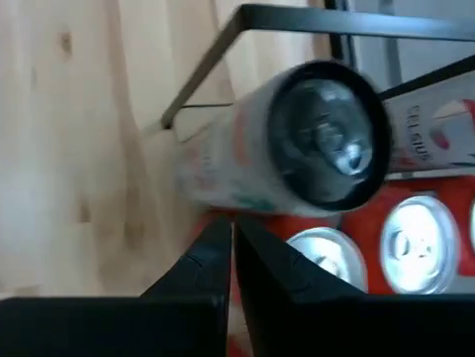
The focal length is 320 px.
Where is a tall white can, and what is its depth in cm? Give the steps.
Location: (290, 157)
Endpoints: (279, 212), (291, 69)
Span in pixels = sqrt((291 - 279)^2 + (212 - 69)^2) = 144 px
Actual span: about 5.2 cm
Depth = focal length * actual span / span in pixels = 320 * 5.2 / 144 = 11.6 cm
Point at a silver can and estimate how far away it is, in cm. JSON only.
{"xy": [327, 247], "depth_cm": 14.9}
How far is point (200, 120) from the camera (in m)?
0.260
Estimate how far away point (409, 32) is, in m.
0.157
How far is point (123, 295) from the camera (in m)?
0.276
